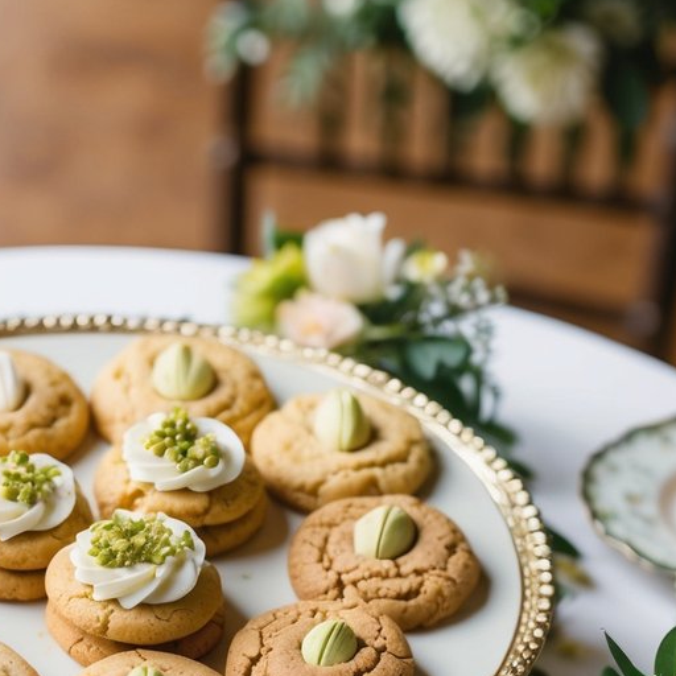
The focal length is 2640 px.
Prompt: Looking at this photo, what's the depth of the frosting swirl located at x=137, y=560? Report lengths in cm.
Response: 94.9 centimeters

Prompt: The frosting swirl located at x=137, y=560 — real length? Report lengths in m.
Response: 0.047 meters

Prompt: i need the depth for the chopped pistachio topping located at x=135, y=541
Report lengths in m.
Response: 0.952 meters

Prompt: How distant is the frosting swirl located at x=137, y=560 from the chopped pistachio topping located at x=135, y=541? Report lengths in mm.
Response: 7 millimeters

